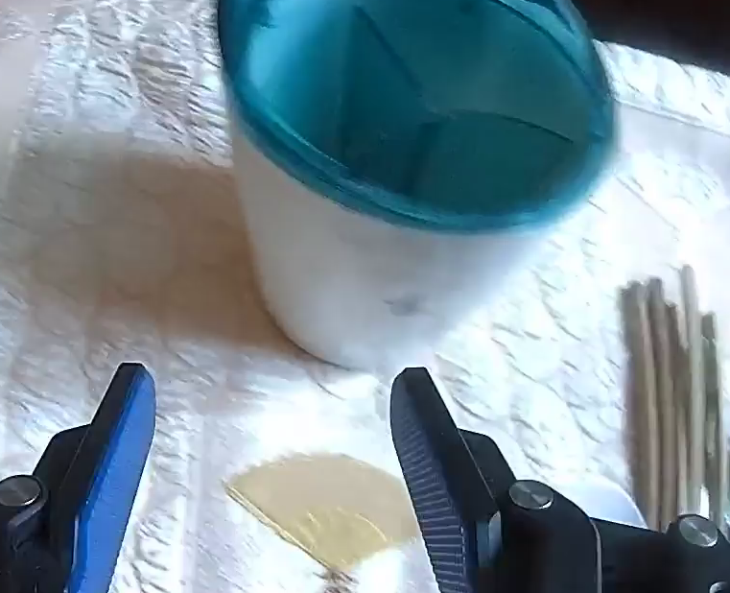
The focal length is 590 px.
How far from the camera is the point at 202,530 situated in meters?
0.188

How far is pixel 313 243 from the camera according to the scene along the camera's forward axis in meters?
0.156

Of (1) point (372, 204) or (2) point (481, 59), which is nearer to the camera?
(1) point (372, 204)

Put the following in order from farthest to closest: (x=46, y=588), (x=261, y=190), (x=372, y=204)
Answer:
(x=261, y=190), (x=372, y=204), (x=46, y=588)

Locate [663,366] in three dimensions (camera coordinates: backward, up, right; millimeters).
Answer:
(-249, -34, 139)

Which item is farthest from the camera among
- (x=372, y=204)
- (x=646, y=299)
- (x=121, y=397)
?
(x=646, y=299)

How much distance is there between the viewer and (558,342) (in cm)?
25.3

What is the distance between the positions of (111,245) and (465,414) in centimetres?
16.0

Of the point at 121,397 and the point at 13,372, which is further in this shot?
the point at 13,372

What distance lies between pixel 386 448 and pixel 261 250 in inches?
3.47

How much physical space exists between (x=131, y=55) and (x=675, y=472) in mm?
313

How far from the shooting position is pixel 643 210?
29.0cm

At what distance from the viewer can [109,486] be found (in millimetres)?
85

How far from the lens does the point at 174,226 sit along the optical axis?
0.780ft

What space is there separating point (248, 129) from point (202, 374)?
112 millimetres

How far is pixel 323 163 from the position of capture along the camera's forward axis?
0.133 m

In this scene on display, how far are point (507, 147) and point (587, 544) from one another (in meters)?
0.125

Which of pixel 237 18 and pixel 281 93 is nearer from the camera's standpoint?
pixel 237 18

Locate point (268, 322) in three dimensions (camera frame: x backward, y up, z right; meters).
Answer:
(-0.234, -0.011, -0.038)

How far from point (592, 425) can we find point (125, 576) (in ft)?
0.621

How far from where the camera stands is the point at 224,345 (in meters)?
0.225

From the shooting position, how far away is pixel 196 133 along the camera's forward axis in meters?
0.252

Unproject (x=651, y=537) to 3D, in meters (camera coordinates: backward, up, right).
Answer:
(-0.080, -0.038, 0.046)
